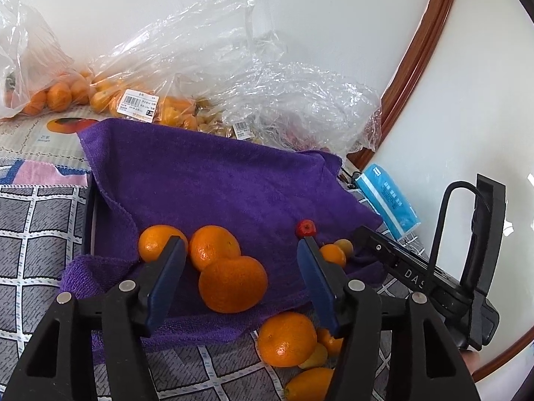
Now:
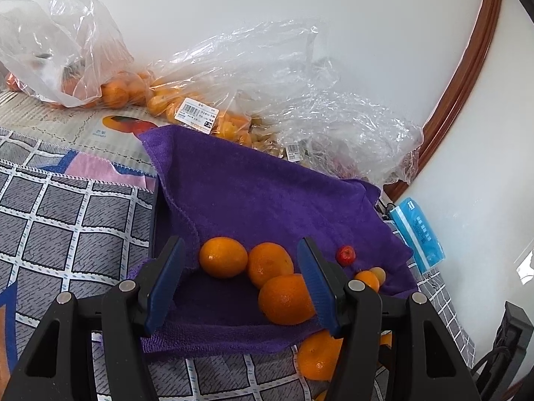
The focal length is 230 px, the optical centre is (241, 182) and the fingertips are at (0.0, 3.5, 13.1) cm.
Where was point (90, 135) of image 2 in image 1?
[35, 142]
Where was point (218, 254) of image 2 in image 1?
[153, 243]
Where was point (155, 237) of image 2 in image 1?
[94, 233]
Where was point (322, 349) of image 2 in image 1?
[279, 333]
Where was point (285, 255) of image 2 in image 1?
[228, 237]
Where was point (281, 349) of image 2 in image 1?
[236, 337]
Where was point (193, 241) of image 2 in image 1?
[132, 233]
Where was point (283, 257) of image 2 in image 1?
[226, 239]
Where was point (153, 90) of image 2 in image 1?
[94, 86]
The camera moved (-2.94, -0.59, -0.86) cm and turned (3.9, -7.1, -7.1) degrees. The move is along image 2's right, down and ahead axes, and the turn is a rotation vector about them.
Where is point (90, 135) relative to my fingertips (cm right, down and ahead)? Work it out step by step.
Match in image 1: (35, 142)
Lens distortion: too large to triangulate
Depth ≈ 21.0 cm
Right of the camera ≈ -16.7 cm
Down from the camera ≈ -5.1 cm
Offset = (right, down, depth) − fingertips = (-16.7, -5.1, 21.0) − (0.0, 3.5, 13.1) = (-16.7, -8.6, 7.9) cm
Between the fingers? no
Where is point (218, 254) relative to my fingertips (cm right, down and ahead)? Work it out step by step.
Match in image 1: (153, 243)
Lens distortion: too large to triangulate
Depth ≈ 15.2 cm
Right of the camera ≈ -1.6 cm
Down from the camera ≈ 5.0 cm
Offset = (right, down, depth) − fingertips = (-1.6, 5.0, 15.2) − (0.0, 3.5, 13.1) = (-1.6, 1.5, 2.1) cm
Between the fingers? no
